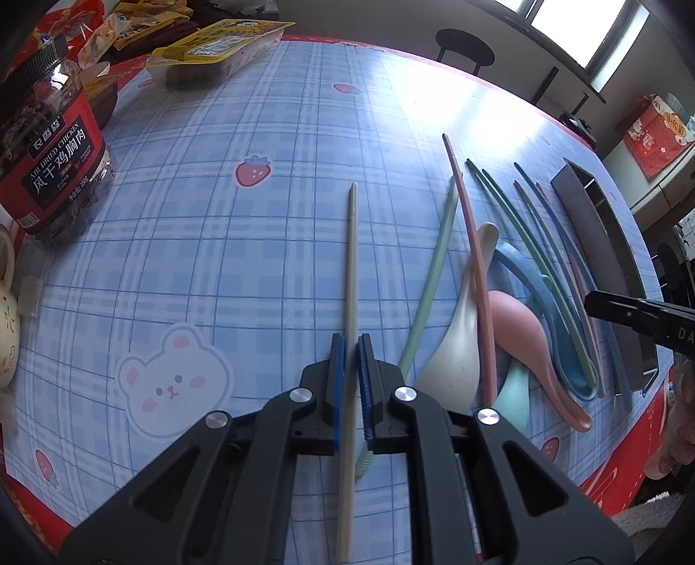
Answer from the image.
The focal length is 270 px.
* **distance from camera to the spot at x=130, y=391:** 3.7 in
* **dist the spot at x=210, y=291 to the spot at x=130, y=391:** 2.9 in
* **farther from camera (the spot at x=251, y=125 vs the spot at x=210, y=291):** The spot at x=251, y=125
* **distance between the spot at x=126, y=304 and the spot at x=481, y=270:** 8.3 in
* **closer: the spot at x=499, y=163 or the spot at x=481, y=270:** The spot at x=481, y=270
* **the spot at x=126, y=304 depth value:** 4.4 in
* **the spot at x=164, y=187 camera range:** 5.7 in
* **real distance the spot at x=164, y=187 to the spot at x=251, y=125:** 3.4 in
